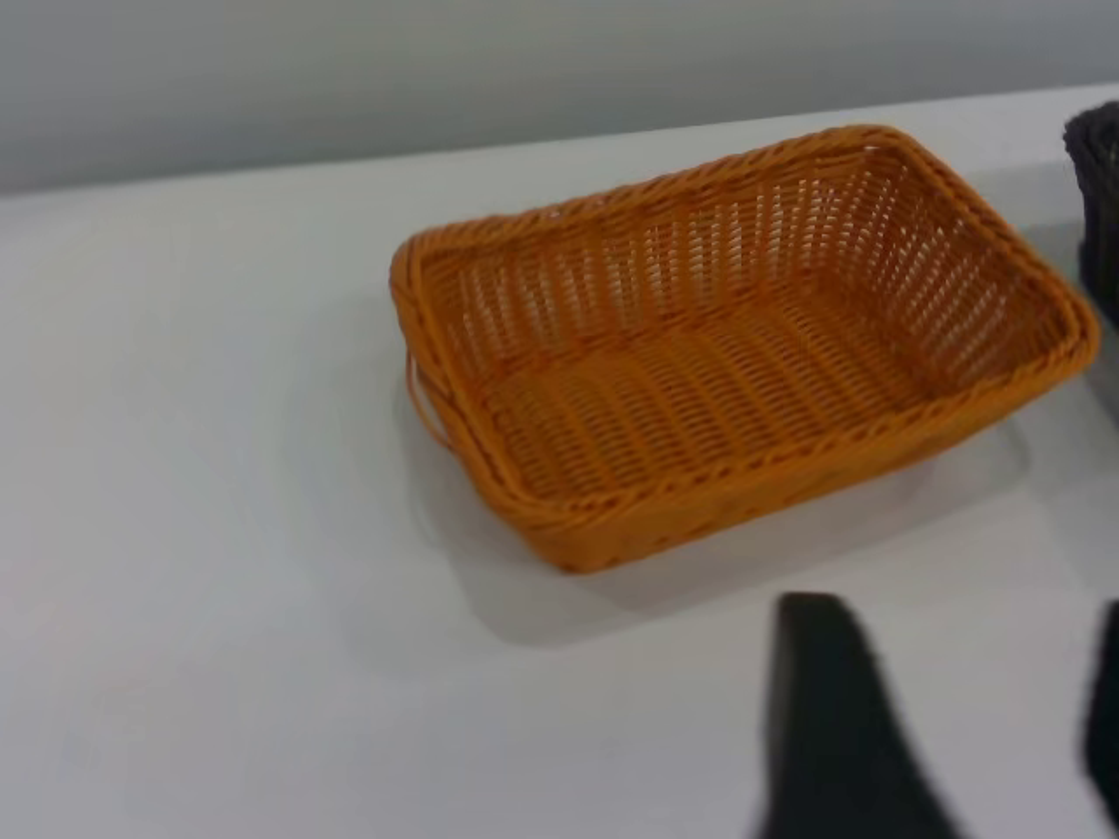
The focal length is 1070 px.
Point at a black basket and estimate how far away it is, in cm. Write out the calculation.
Pixel: (1093, 131)
Edge pixels: (1091, 110), (1091, 294)
Span in the image = 294 - 110 = 184 px
Real span ≈ 10.0 cm
Depth = focal length · real span / span in the image = 1070 · 10.0 / 184 = 58.2 cm
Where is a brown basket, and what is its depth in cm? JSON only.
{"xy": [670, 359], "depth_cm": 59.9}
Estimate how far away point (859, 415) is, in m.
0.570
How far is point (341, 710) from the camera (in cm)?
48.1
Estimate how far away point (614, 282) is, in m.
0.594
